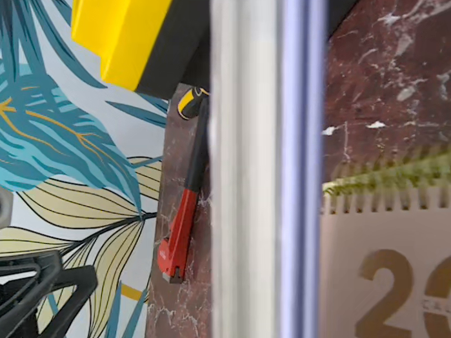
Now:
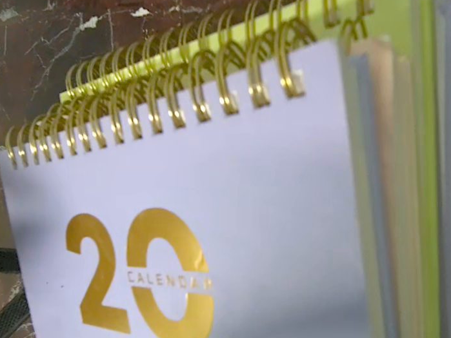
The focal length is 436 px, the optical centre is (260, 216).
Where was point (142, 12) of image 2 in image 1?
[377, 125]
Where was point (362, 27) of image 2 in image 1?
out of view
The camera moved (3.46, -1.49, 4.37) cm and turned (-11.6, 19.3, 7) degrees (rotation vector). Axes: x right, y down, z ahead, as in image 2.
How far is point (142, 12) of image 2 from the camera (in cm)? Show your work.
In image 1: (377, 125)
Lens distortion: small, but non-square pixels can throw off triangulation
Depth by eye: about 23.8 cm
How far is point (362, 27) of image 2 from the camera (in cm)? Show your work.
In image 1: out of view, so can't triangulate
Depth by eye: about 9.9 cm
